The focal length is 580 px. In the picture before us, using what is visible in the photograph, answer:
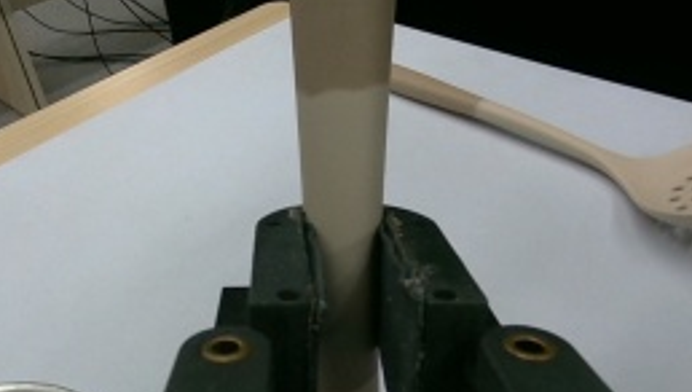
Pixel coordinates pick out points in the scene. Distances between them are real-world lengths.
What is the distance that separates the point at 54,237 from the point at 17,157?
0.355 ft

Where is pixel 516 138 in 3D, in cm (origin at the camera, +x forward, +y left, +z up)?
(42.4, -11.9, 4.0)

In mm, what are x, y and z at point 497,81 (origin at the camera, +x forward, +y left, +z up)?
(486, -121, 92)

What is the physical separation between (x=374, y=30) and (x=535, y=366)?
0.046m

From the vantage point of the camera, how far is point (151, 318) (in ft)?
0.969

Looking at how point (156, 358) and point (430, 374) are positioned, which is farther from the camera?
point (156, 358)

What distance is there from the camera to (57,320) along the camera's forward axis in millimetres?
293

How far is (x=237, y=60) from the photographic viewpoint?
53.2 centimetres

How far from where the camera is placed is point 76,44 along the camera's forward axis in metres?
1.898

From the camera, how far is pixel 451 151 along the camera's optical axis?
0.412 m

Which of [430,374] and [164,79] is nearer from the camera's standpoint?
[430,374]

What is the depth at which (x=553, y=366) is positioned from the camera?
0.068m

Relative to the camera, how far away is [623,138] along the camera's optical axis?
1.380ft

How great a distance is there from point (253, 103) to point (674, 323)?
0.324 metres

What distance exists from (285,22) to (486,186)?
30.6cm

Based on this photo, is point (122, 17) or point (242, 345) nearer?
point (242, 345)

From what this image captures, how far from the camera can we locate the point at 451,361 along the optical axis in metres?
0.077

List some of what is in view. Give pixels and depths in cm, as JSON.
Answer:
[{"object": "pale handle", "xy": [341, 65], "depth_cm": 7.8}]
